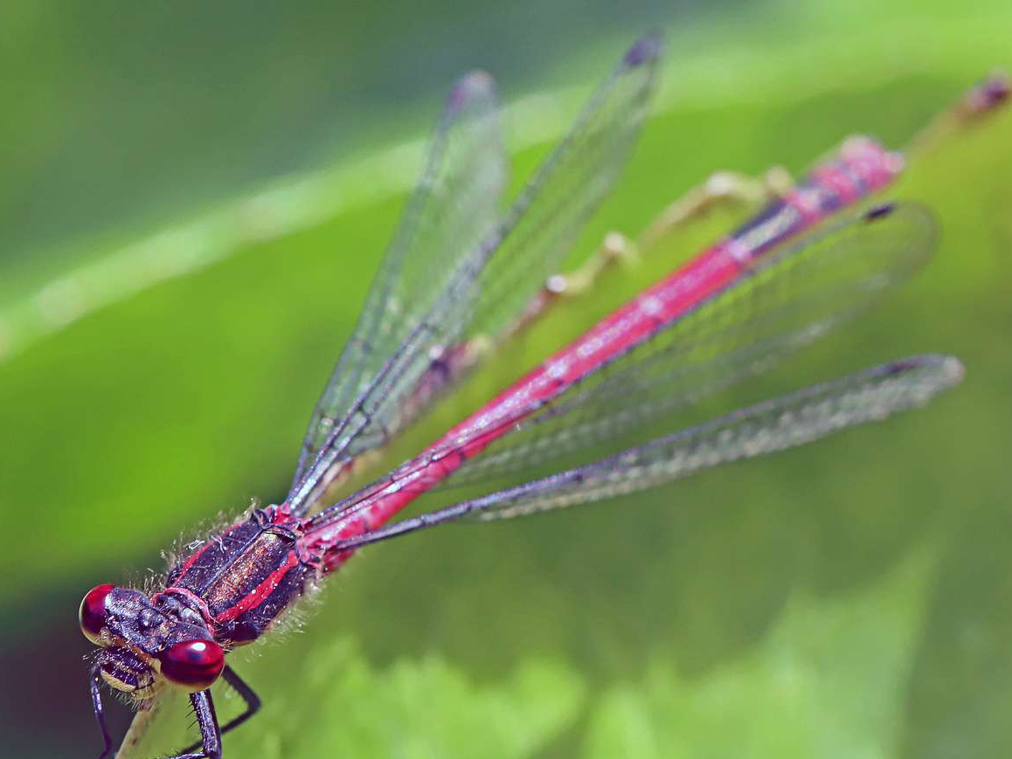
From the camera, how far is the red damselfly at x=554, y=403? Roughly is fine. 6 centimeters
